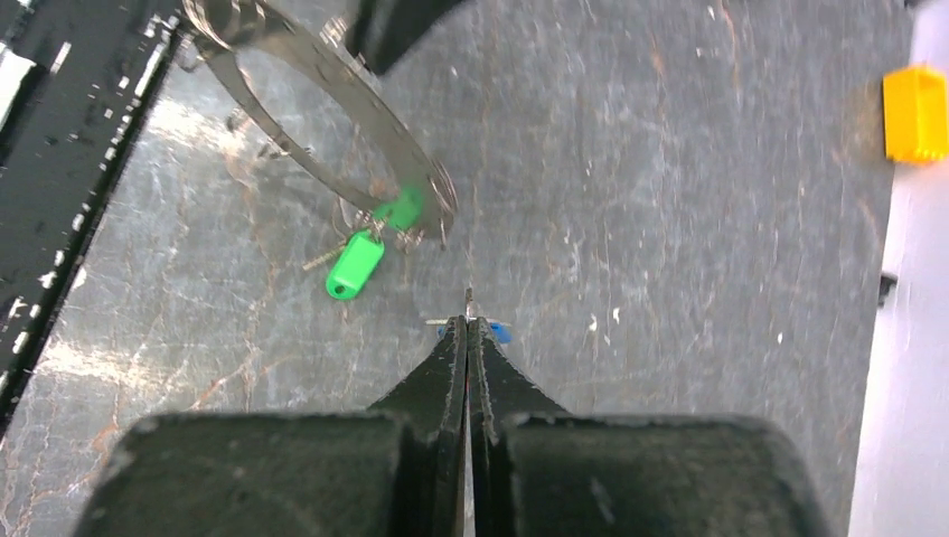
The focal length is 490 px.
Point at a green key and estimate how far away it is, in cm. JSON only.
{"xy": [360, 257], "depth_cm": 30.0}
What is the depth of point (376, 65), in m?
0.146
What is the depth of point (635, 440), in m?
0.033
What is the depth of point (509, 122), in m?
0.368
